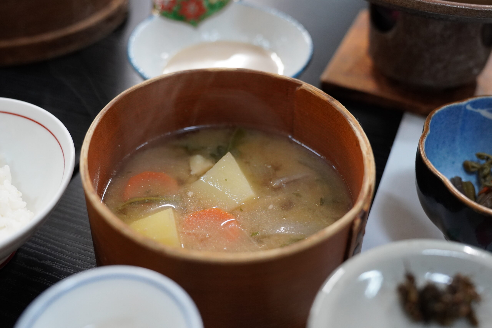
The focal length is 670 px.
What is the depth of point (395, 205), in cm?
31.3
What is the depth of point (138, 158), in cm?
30.2
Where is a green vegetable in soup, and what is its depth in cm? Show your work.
Location: (146, 200)
Opposite edges: (119, 206), (178, 199)
Span in the image = √((178 - 119)² + (206 - 199)²) = 59 px
Real span ≈ 2.5 cm
Depth = focal length · real span / span in the image = 670 · 2.5 / 59 = 28.4 cm
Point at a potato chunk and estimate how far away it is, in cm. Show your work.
Location: (223, 185)
Opposite edges: (191, 191), (247, 181)
Span in the image = √((247 - 191)² + (191 - 181)²) = 57 px
Real span ≈ 2.4 cm
Depth = focal length · real span / span in the image = 670 · 2.4 / 57 = 28.2 cm
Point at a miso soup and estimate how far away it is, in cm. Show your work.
Location: (227, 190)
Opposite edges: (107, 188), (349, 193)
Span in the image = √((349 - 107)² + (193 - 188)²) = 242 px
Real span ≈ 10.3 cm
Depth = focal length · real span / span in the image = 670 · 10.3 / 242 = 28.5 cm
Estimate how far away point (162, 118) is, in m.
0.305
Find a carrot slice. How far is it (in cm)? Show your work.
Location: (213, 223)
Opposite edges: (183, 218), (241, 230)
Span in the image = √((241 - 183)² + (230 - 218)²) = 59 px
Real span ≈ 2.4 cm
Depth = focal length · real span / span in the image = 670 · 2.4 / 59 = 27.3 cm
